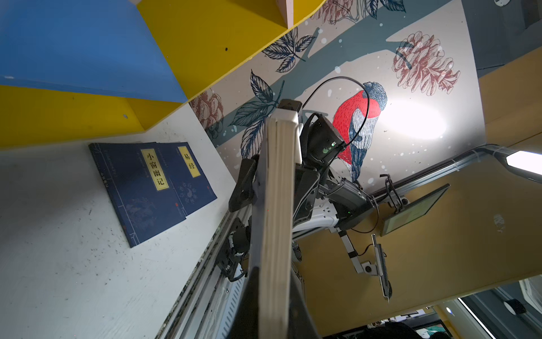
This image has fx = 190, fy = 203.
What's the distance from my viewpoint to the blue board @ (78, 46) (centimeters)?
22.9 centimeters
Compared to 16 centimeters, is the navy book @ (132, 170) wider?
nope
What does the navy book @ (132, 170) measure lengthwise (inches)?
7.2 inches
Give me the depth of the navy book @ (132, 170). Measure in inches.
14.8 inches
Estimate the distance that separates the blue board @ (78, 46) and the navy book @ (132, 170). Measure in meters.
0.209 meters
